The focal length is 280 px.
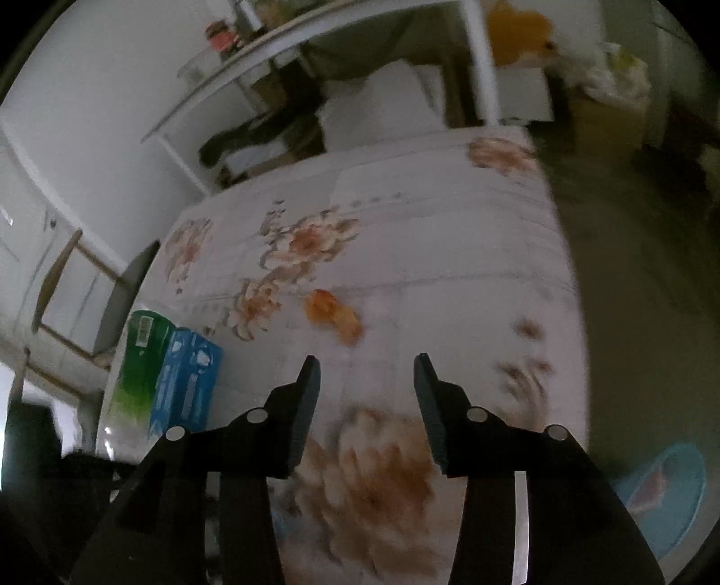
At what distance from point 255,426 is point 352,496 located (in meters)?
0.110

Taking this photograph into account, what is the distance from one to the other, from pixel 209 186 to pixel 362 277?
3.667 feet

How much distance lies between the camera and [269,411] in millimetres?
81

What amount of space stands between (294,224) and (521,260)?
24.0 cm

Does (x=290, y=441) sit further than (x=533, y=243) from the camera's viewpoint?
No

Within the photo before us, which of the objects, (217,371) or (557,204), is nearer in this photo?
(217,371)

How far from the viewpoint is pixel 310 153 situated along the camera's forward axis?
0.925 meters

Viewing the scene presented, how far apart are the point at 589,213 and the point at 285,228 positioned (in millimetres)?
927

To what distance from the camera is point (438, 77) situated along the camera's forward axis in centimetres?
80.6

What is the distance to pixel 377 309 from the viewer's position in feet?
0.674

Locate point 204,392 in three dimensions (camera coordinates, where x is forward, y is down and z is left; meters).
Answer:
(0.197, 0.081, 0.140)

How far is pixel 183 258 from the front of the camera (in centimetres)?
38.9

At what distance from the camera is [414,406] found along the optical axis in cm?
15.8

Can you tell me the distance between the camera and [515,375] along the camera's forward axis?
14.5cm

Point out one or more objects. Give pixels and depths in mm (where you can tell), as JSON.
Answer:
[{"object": "chair", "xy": [51, 288]}, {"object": "bin", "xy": [670, 490]}, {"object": "orange peel", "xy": [334, 312], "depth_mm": 216}, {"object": "white shelf", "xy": [310, 27]}]

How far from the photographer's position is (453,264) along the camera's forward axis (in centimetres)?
20.2

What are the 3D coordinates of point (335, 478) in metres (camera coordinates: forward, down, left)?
(0.148, 0.115, 0.021)

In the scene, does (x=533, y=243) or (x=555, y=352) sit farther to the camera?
(x=533, y=243)
